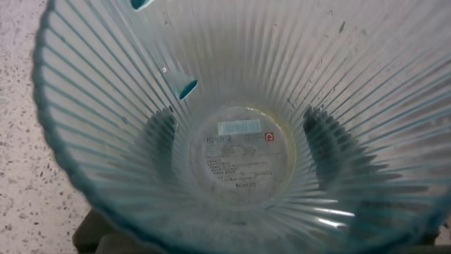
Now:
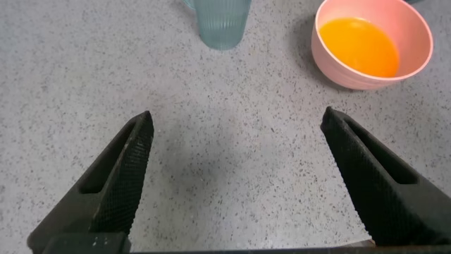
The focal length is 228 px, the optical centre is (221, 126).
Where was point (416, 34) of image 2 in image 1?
out of view
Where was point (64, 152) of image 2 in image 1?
out of view
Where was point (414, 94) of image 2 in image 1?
out of view
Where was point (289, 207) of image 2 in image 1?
out of view
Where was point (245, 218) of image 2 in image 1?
out of view
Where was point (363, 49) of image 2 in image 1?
out of view
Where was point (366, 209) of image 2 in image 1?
on the gripper
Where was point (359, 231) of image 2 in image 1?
out of view
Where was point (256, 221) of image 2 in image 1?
out of view
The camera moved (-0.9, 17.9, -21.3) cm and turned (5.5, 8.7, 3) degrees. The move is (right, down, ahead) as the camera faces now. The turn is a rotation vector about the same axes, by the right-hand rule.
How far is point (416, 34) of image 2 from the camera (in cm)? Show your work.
In image 1: out of view, so can't triangulate
Estimated depth ≈ 29.7 cm
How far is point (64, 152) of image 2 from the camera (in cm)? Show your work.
In image 1: out of view, so can't triangulate
Estimated depth ≈ 30.0 cm
